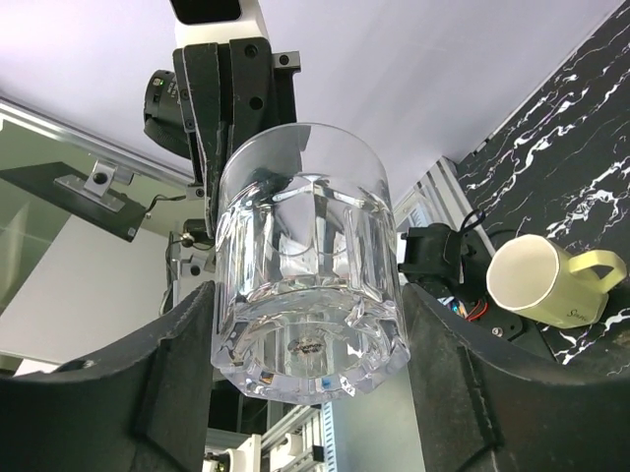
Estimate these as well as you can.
Where along the depth axis is point (429, 396), counting from the camera, in cm? Digits only. 10.5
Work out which of point (37, 312) and point (302, 317) is closer to the camera. point (302, 317)
Please report the distance between the lens and point (357, 328). Use cm. Digits only. 12.0
